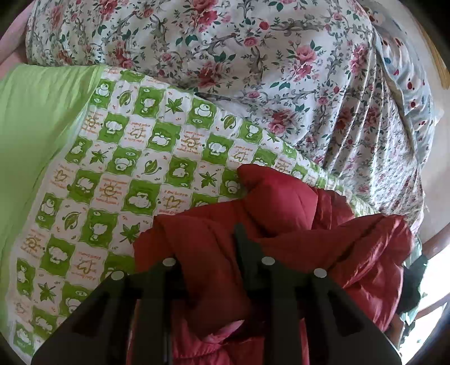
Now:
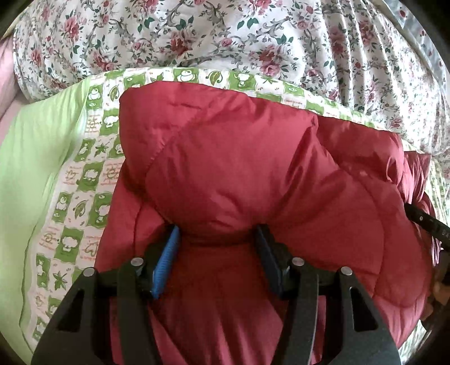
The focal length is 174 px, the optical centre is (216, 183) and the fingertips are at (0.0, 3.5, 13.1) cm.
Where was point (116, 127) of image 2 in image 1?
[118, 137]
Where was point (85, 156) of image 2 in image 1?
[79, 159]
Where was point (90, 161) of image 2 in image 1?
[85, 167]
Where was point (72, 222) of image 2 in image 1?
[62, 233]
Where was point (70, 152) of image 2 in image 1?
[61, 147]
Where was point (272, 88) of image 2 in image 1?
[273, 146]
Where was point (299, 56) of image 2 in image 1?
[306, 125]
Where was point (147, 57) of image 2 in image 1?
[171, 73]
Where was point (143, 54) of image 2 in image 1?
[168, 67]
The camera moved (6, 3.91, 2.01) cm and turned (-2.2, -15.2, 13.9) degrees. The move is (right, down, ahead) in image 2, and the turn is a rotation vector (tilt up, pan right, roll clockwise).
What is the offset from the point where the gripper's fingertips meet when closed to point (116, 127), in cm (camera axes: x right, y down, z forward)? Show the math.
Match in image 1: (118, 137)
Lens distortion: too large to triangulate
Depth by eye ~ 22.5 cm
Right of the camera ~ -15.3 cm
Down from the camera ~ -8.7 cm
Offset = (right, down, depth) - fingertips = (-15.3, -8.7, 22.5) - (0.0, 3.5, 13.1) = (-15.3, -12.2, 9.4) cm
Between the fingers? no
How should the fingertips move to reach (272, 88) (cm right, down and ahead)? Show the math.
Match in image 1: (273, 146)
Lens distortion: too large to triangulate
Depth by eye ~ 21.6 cm
Right of the camera ~ 8.1 cm
Down from the camera ~ -13.9 cm
Offset = (right, down, depth) - fingertips = (8.1, -13.9, 21.6) - (0.0, 3.5, 13.1) = (8.1, -17.4, 8.5) cm
Between the fingers? no
